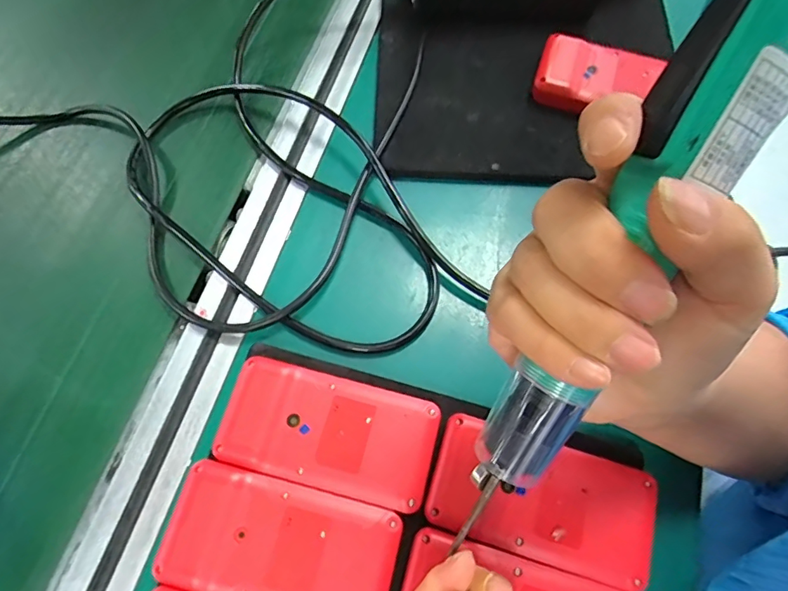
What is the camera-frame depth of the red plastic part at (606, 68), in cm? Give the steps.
Edge pixels: (537, 66), (647, 94)
True span across the line of sight ~ 8.9 cm
Span in the image = sqrt((647 - 537)**2 + (94 - 66)**2) = 114 px
Focal length ~ 500 px
Depth = focal length * true span / span in the image = 500 * 8.9 / 114 = 39.0 cm
